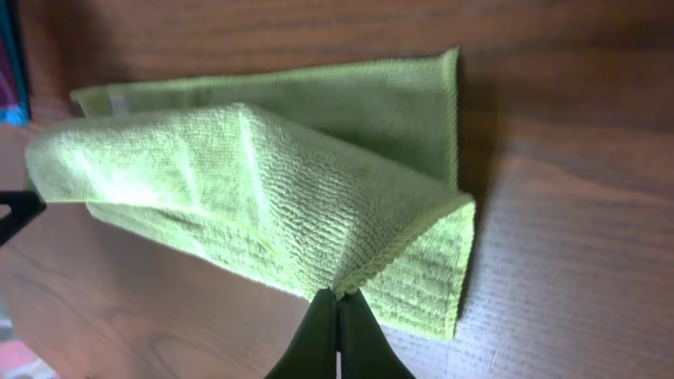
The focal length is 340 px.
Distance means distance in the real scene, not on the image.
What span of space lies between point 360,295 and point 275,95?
134mm

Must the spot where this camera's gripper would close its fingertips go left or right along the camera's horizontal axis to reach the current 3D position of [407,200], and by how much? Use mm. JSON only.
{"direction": "right", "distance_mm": 27}

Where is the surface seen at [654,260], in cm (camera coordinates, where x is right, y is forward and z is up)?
(11.3, 12.0, -2.6)

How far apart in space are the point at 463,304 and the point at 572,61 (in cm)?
11.1

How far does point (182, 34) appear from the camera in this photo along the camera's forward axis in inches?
8.41

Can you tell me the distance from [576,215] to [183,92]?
8.99 inches

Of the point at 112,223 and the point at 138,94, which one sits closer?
the point at 138,94

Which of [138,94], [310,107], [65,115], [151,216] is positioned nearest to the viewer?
[310,107]

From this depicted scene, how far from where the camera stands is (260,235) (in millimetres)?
210

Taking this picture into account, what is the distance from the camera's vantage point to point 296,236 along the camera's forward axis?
0.12 metres

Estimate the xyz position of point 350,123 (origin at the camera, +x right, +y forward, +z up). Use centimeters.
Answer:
(0.8, 16.8, 3.1)

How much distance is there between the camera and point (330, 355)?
0.06m

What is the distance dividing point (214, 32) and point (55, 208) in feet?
1.20

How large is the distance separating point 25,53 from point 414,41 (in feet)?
1.31

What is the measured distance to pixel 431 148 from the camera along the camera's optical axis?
0.15m

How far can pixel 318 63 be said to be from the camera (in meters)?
0.17

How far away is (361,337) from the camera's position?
0.214 feet

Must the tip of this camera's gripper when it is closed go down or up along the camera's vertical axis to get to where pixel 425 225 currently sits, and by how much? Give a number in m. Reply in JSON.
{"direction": "up", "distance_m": 0.021}

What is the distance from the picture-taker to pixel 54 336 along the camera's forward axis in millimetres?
579

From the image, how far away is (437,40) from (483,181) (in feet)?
0.20

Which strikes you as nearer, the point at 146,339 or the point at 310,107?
the point at 310,107

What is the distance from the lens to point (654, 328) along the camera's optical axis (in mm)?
125

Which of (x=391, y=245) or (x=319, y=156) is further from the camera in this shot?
(x=319, y=156)

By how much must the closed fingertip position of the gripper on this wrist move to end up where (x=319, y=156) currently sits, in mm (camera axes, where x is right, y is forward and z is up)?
(-6, 45, 48)

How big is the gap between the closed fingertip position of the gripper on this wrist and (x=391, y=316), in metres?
0.10

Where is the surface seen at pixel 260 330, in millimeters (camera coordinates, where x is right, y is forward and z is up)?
(-55, 255, -106)

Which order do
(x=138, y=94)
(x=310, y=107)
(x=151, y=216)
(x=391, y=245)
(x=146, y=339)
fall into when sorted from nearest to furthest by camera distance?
(x=391, y=245)
(x=310, y=107)
(x=138, y=94)
(x=151, y=216)
(x=146, y=339)
